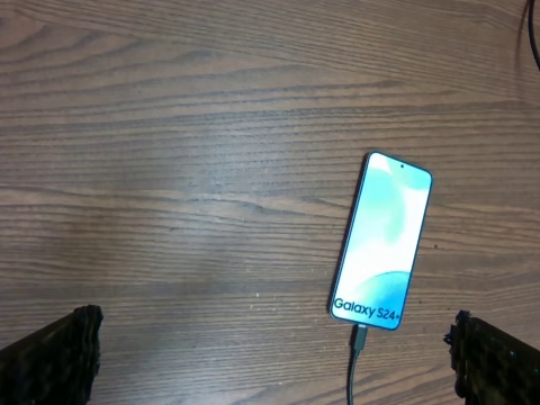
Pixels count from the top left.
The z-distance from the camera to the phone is 34 cm.
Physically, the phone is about 16 cm in length.
